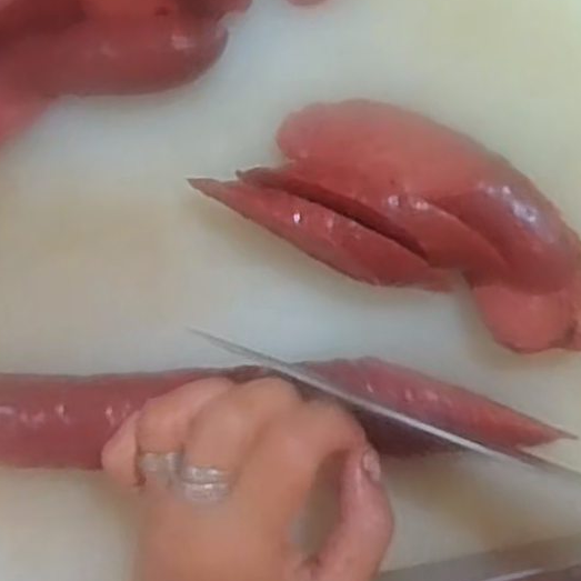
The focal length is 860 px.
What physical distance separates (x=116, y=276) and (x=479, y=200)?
147 millimetres

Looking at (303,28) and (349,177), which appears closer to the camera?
(349,177)

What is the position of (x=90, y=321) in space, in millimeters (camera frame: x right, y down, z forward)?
(-79, 12, 350)

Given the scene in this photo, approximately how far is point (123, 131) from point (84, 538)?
16.3 cm

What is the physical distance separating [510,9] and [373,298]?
0.420ft

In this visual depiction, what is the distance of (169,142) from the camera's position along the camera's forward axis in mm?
353

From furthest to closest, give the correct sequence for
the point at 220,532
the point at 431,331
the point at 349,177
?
the point at 431,331, the point at 349,177, the point at 220,532

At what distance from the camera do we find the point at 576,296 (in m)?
0.317

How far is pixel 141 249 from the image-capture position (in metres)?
0.351

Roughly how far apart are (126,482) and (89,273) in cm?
9.3

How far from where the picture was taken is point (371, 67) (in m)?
0.337

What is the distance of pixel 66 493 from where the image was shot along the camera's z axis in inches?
13.78

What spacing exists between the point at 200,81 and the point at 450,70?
4.04 inches

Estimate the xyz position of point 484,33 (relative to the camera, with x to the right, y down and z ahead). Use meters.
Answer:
(0.077, -0.102, 0.335)

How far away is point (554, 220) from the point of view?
12.12 inches

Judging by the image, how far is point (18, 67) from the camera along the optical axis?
344mm

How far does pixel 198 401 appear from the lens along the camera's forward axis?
28.7cm

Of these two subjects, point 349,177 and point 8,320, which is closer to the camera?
point 349,177

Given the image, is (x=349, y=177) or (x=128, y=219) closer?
(x=349, y=177)

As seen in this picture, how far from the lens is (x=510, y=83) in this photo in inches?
13.10

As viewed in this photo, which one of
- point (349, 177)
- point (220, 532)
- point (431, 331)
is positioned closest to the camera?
point (220, 532)

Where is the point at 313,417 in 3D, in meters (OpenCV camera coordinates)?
(0.008, 0.041, 0.284)

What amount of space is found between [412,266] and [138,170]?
12.1 cm
